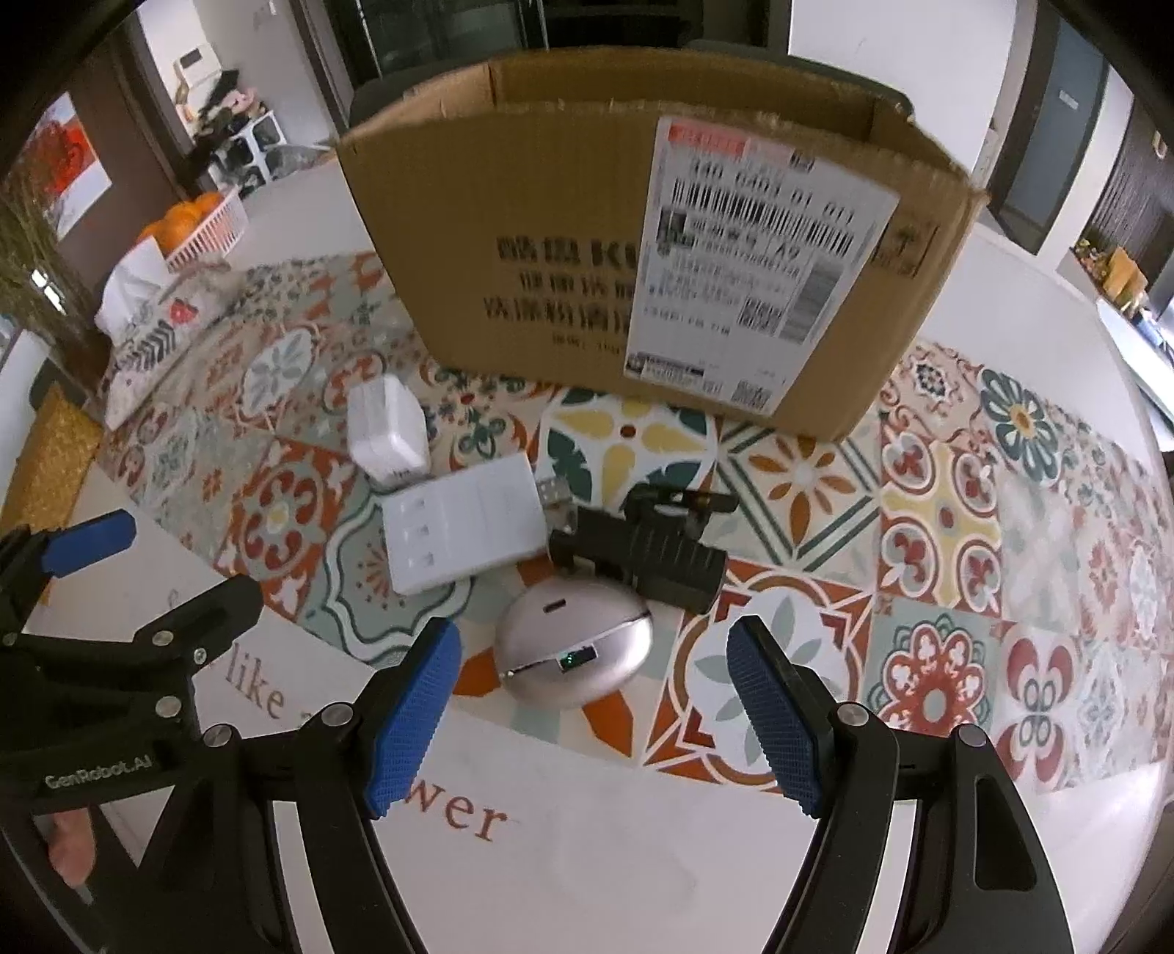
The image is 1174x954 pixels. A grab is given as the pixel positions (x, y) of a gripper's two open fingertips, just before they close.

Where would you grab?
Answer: [[531, 545], [719, 638]]

